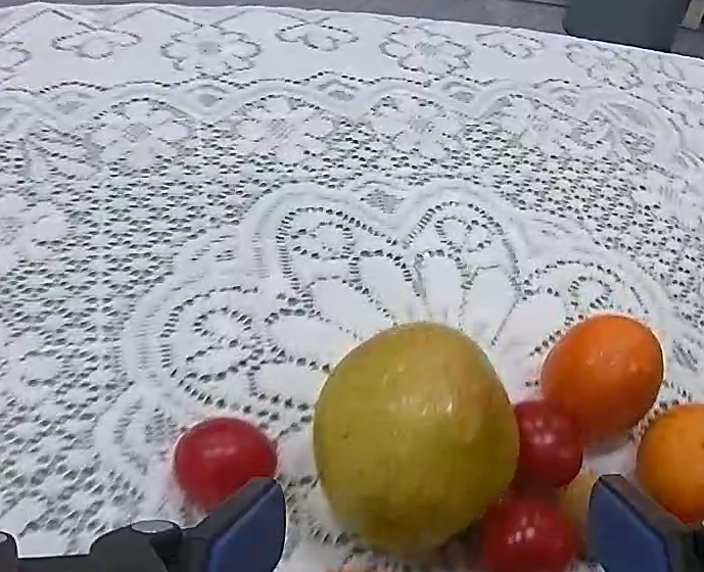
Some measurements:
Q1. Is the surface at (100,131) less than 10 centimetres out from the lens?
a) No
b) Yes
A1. a

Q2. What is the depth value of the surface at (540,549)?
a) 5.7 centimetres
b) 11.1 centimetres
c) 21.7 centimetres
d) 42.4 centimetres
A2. c

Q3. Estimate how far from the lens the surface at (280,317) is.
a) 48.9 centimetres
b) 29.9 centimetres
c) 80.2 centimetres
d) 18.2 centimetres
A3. b

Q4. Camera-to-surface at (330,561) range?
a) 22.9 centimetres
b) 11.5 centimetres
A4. a

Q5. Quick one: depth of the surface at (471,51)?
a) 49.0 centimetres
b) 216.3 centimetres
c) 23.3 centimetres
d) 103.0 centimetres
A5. a

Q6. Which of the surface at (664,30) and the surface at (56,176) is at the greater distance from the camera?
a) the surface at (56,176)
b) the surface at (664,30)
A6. b

